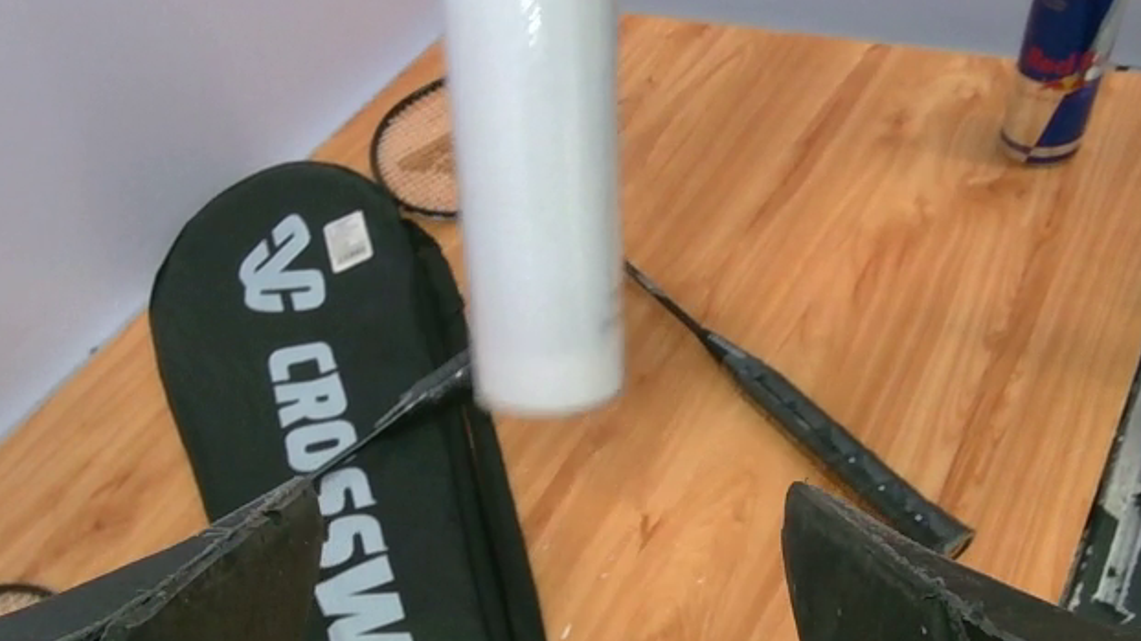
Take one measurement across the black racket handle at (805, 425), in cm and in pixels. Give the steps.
Physical size ≈ 18.1 cm
Edge pixels: (715, 352), (960, 551)
Size in the image = √((960 − 715)² + (551 − 352)²) = 316 px
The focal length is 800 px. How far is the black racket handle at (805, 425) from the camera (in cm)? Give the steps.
Depth = focal length × physical size / size in the image = 800 × 18.1 / 316 = 45.8 cm
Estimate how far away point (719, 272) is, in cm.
56.9
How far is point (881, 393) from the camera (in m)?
0.480
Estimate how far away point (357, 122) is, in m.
0.801
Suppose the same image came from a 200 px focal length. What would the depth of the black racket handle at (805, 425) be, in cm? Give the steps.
Depth = focal length × physical size / size in the image = 200 × 18.1 / 316 = 11.5 cm
